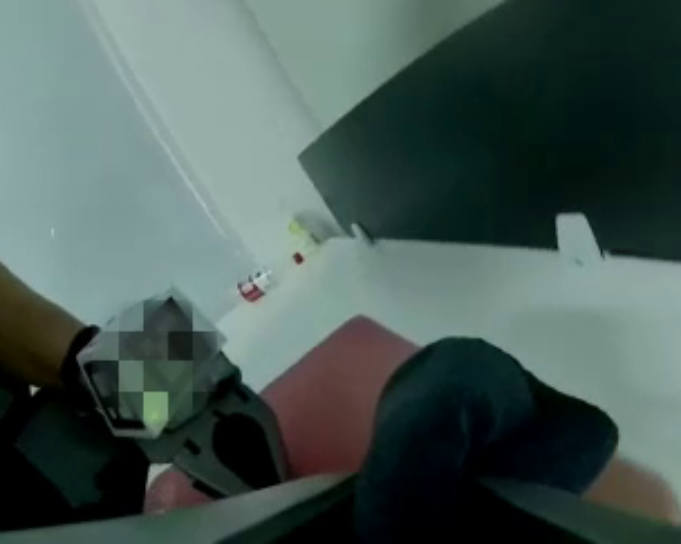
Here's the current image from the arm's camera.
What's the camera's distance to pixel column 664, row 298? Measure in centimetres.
19.4 centimetres
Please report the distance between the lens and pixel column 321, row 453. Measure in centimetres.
30.6 centimetres
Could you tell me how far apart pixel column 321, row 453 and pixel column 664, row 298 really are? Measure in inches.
13.5 inches
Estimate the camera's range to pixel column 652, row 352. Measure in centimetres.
16.9 centimetres
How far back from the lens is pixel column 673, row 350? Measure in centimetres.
15.7 centimetres
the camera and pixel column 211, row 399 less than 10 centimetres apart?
no
